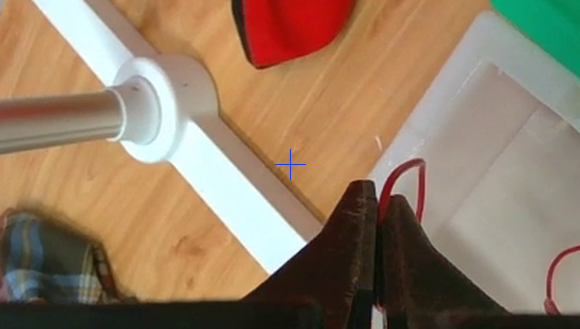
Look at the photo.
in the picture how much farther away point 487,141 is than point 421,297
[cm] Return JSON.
{"answer_cm": 13.8}
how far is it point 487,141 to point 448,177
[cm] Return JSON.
{"answer_cm": 2.0}
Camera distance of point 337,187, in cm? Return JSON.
{"answer_cm": 29.5}
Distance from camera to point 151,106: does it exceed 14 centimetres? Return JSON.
{"answer": true}
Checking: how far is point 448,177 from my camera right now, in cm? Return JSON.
{"answer_cm": 22.2}
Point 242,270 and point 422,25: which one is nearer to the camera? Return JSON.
{"answer": "point 422,25"}
